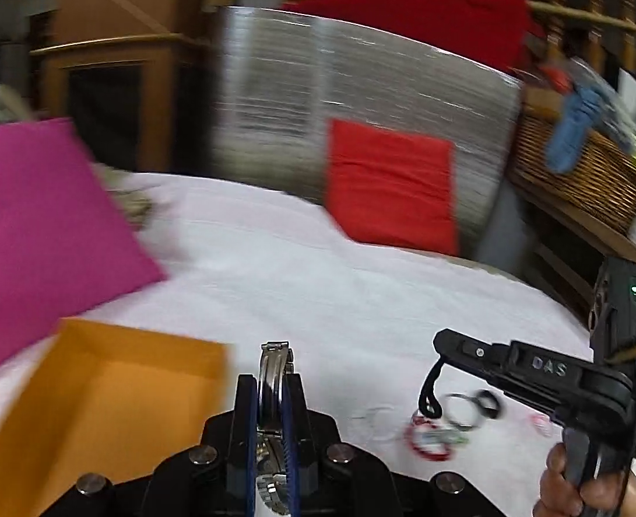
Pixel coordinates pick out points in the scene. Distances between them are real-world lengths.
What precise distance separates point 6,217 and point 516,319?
0.911 meters

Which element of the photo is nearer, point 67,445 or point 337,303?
point 67,445

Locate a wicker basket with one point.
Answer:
(584, 173)

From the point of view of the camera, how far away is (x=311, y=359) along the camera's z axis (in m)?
0.454

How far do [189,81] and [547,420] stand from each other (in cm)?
118.6

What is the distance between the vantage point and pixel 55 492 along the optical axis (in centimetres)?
20.5

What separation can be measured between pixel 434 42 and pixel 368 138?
0.407m

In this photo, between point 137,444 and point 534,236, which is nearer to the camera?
point 137,444

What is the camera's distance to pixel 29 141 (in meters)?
0.398

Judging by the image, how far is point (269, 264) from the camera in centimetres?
67.4

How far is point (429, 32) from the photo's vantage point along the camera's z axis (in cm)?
94.0

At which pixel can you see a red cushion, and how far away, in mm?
(389, 184), 1012 mm

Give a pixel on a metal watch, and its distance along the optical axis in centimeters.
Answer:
(273, 400), 11.5 centimeters

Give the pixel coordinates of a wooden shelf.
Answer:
(614, 237)

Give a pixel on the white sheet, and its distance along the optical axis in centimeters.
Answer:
[293, 272], 66.4 centimeters

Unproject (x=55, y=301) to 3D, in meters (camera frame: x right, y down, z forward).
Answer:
(-0.336, 0.049, 0.370)

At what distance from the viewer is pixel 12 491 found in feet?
0.609

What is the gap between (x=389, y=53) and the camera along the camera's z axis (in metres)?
0.979

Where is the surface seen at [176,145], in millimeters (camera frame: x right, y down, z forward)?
(-402, -340, 957)

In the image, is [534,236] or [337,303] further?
[534,236]

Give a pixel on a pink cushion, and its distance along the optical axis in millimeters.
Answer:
[13,237], 328 millimeters

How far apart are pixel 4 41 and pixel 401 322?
16.068ft

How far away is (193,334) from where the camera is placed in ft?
1.478
